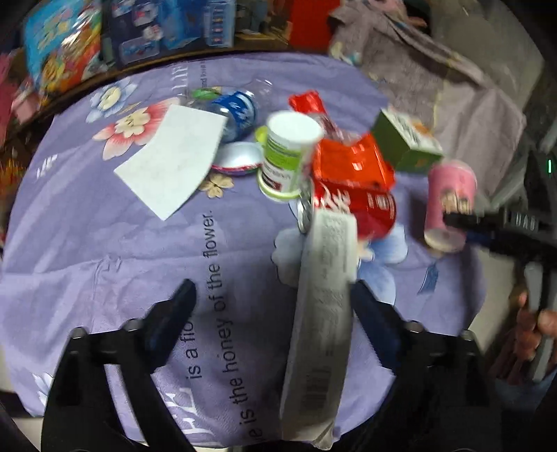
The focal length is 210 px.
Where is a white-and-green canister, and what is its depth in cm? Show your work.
Pixel: (289, 153)
Edges: (262, 147), (309, 164)
Apparent span = sqrt((309 - 262)^2 + (164 - 147)^2) = 50 px
Real span: about 4.6 cm
Distance from the camera = focal length * real span / apparent span = 210 * 4.6 / 50 = 19.3 cm
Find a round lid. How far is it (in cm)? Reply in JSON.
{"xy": [240, 160], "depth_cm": 24.0}
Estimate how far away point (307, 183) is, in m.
0.20
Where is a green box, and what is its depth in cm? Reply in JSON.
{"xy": [404, 139], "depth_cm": 24.7}
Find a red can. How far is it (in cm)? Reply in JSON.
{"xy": [376, 209], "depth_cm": 18.5}
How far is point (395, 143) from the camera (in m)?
0.27
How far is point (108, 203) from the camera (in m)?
0.21
